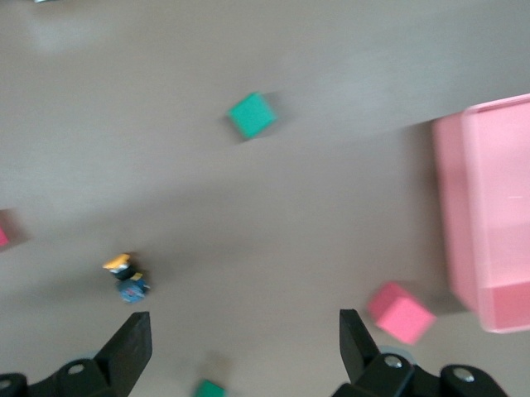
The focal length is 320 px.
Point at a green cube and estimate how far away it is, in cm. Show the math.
Position in the image: (252, 113)
Edge pixels: (237, 126), (267, 104)
Apparent size = sqrt((267 - 237)^2 + (126 - 104)^2) = 37 px
True size ≈ 5.3 cm
Distance from the camera = focal length * true size / apparent size = 320 * 5.3 / 37 = 45.8 cm
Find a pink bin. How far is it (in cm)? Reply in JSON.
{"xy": [483, 141], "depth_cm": 49.6}
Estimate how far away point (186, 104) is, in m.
0.497
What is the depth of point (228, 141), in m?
0.506
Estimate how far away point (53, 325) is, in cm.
57.5
